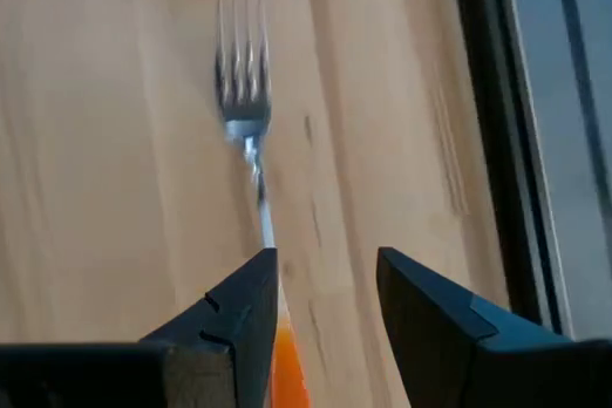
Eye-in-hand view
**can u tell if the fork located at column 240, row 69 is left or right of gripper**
Left.

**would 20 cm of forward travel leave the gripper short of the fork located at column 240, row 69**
No.

